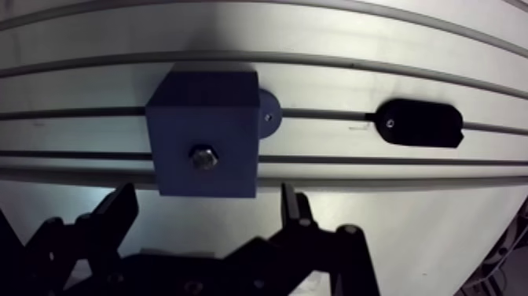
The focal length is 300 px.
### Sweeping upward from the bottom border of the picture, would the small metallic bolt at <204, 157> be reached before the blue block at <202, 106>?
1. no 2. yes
2

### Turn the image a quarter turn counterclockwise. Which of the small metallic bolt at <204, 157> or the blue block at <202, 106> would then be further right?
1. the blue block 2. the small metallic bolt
2

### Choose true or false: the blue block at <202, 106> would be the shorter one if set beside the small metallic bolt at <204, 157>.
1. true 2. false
2

